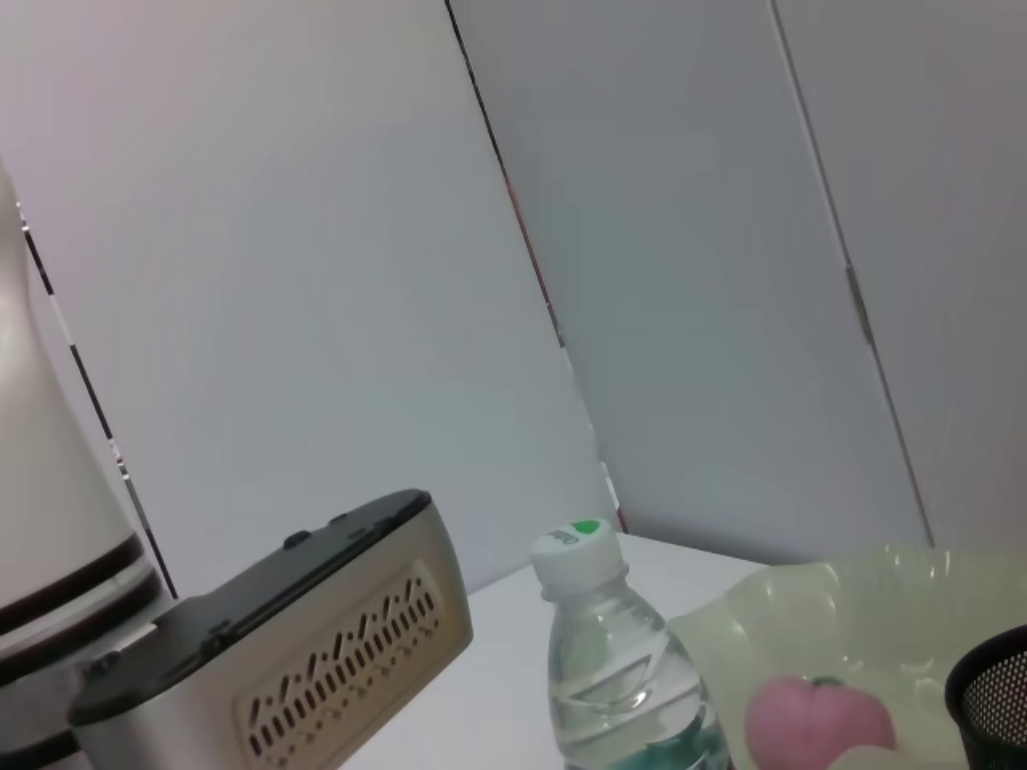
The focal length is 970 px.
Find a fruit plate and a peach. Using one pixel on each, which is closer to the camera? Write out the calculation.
Fruit plate: at (897, 600), depth ≈ 54.2 cm
Peach: at (819, 727), depth ≈ 43.1 cm
Compare the depths: 43.1 < 54.2
Closer: peach
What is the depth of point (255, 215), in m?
0.828
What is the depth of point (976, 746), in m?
0.297
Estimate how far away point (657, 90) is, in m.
0.668
